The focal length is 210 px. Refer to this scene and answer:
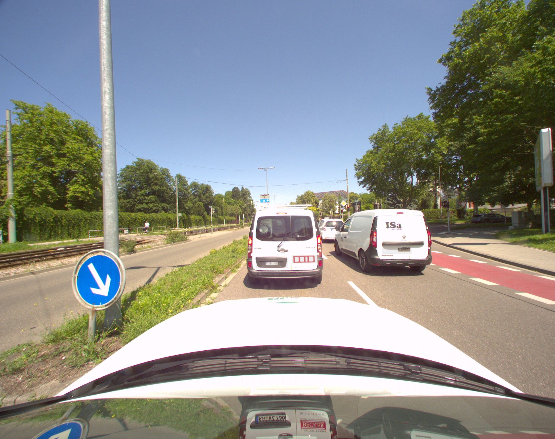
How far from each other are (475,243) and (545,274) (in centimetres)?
608

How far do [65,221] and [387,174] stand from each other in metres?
46.1

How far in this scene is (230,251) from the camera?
28.4ft

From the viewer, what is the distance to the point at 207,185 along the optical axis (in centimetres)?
6696

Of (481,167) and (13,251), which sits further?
(481,167)

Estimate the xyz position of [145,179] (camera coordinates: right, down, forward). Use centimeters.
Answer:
(-2711, -755, 4127)

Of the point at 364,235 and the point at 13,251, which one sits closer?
the point at 364,235

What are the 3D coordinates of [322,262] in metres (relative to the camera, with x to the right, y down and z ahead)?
(0.91, 0.96, 4.55)

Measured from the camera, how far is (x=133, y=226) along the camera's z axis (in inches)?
1183

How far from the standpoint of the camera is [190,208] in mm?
53976

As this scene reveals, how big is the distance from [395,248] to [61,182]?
1576 inches

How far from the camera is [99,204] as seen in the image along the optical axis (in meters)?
25.1

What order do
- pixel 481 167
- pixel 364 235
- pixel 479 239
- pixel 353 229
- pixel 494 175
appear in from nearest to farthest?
pixel 364 235, pixel 353 229, pixel 479 239, pixel 494 175, pixel 481 167

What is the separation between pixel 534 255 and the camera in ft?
23.5

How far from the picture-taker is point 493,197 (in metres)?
15.5

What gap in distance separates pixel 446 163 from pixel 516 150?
26.0m

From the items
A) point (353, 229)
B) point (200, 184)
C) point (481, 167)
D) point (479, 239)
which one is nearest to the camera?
point (353, 229)

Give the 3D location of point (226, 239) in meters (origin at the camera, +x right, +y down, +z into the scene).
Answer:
(-4.64, 1.76, 17.44)

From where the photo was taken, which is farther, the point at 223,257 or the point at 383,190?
the point at 383,190

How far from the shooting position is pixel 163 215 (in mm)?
38141

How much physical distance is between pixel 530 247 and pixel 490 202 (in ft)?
43.2

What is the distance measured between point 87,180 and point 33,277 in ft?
76.5

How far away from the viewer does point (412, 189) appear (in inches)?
1494
